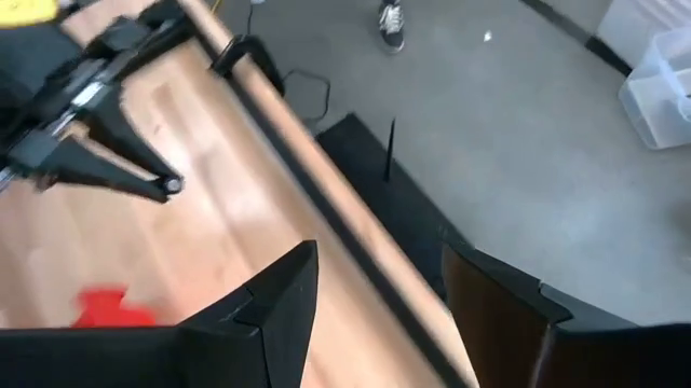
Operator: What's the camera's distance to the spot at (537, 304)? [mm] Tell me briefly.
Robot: 66 mm.
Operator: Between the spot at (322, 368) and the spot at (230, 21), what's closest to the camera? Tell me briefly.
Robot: The spot at (322, 368) is closer to the camera.
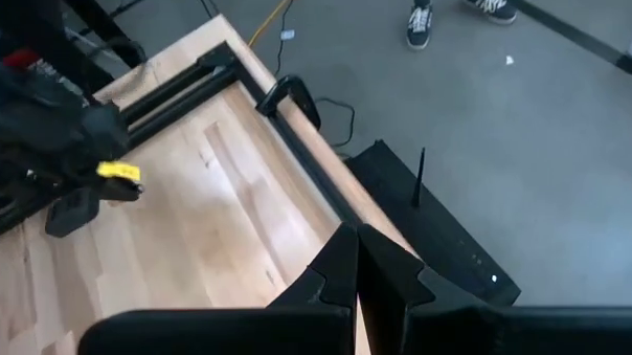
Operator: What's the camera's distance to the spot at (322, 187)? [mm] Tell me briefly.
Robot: 433 mm.
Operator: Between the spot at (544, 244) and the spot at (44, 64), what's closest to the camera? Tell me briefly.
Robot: The spot at (44, 64) is closer to the camera.
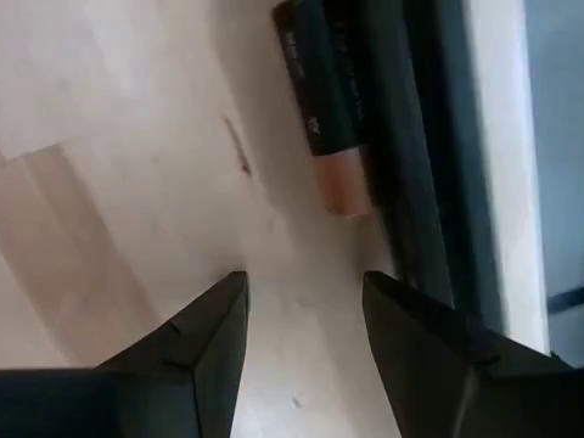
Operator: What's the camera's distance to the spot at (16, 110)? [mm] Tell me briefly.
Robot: 88 mm.
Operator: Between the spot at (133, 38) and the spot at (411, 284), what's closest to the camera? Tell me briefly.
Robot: The spot at (133, 38) is closer to the camera.
